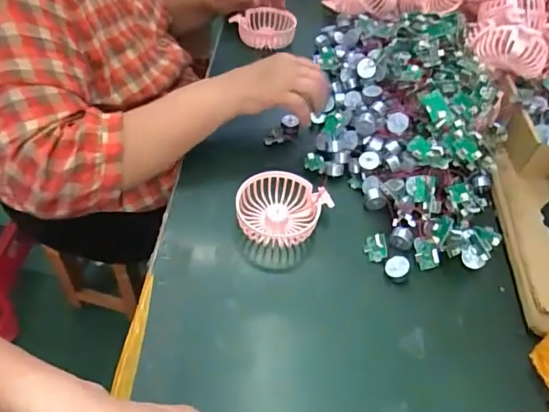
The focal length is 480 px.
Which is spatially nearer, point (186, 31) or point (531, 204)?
point (531, 204)

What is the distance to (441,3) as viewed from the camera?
780 mm

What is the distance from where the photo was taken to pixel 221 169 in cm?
59.4

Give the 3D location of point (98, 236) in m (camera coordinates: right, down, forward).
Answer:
(-0.292, 0.050, 0.800)

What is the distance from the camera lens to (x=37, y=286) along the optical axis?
1243 mm

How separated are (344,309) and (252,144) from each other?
24.8cm

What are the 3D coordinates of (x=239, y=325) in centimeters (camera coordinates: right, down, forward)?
(-3.3, 11.4, 45.8)

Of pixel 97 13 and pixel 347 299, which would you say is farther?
pixel 97 13

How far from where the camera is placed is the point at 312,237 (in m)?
0.525

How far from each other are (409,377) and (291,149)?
0.298 meters

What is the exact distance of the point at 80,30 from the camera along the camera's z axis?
0.566 meters

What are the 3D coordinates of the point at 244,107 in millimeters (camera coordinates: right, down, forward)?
(-34, -112, 550)

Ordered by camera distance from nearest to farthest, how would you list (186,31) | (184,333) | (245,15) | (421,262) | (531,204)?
1. (184,333)
2. (421,262)
3. (531,204)
4. (245,15)
5. (186,31)

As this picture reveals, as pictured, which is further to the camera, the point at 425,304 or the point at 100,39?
the point at 100,39

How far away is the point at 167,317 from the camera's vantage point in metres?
0.457

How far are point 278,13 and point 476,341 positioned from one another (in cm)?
56.5

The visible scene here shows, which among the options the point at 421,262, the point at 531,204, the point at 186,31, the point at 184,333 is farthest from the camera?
the point at 186,31

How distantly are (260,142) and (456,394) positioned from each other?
359 millimetres

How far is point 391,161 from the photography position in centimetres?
54.9

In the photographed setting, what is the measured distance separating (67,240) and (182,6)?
44.0 cm

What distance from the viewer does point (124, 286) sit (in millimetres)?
965

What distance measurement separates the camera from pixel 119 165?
1.706 feet

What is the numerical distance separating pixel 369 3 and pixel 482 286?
20.79 inches
